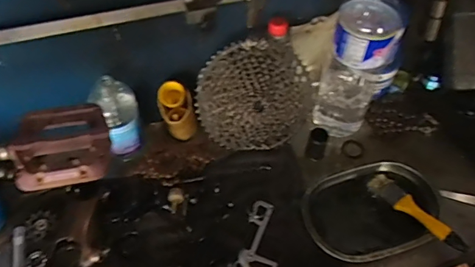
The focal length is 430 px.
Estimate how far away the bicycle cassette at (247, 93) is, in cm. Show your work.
Endpoints: (195, 95), (314, 95)
Actual span: about 20.0 cm
Span in the image = 314 - 195 = 119 px
Depth = focal length * actual span / span in the image = 430 * 20.0 / 119 = 72.3 cm
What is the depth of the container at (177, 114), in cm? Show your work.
Endpoints: (170, 80), (183, 140)
Actual span: about 10.7 cm
Span in the image = sqrt((183 - 170)^2 + (140 - 80)^2) = 61 px
Depth = focal length * actual span / span in the image = 430 * 10.7 / 61 = 75.4 cm
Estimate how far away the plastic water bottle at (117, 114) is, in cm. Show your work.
Endpoints: (100, 76), (136, 149)
Actual span: about 13.1 cm
Span in the image = sqrt((136 - 100)^2 + (149 - 76)^2) = 81 px
Depth = focal length * actual span / span in the image = 430 * 13.1 / 81 = 69.5 cm
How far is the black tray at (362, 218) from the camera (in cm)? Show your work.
Endpoints: (301, 209), (440, 209)
Actual span: about 22.1 cm
Span in the image = 440 - 301 = 139 px
Depth = focal length * actual span / span in the image = 430 * 22.1 / 139 = 68.4 cm
